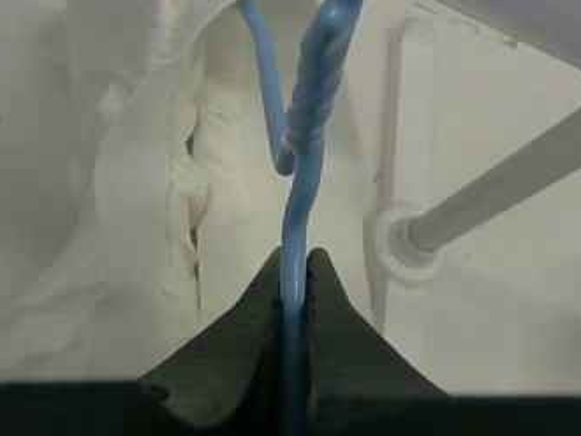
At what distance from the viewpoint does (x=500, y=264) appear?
20.04 inches

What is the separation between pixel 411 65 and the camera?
0.515 m

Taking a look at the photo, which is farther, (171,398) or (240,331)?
(240,331)

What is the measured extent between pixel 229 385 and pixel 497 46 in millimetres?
555

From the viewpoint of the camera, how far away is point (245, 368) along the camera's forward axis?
8.8 cm

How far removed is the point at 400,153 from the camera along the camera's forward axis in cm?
48.7

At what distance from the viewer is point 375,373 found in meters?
0.085

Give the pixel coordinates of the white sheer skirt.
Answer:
(154,95)

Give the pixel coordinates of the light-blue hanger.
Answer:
(317, 69)

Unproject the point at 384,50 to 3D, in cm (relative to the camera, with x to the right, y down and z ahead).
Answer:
(7.5, -13.3, 53.5)

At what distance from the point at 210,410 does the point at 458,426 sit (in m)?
0.043

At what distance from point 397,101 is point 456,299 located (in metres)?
0.152

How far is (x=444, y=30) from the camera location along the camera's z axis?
563 mm

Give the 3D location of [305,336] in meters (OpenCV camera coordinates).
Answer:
(0.002, 0.017, 0.100)

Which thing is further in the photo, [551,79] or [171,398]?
[551,79]

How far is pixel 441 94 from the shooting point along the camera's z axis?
0.540 meters

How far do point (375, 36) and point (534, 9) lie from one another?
16.6cm

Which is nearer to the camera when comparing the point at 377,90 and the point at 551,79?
the point at 377,90

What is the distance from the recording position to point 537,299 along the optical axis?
1.674 feet
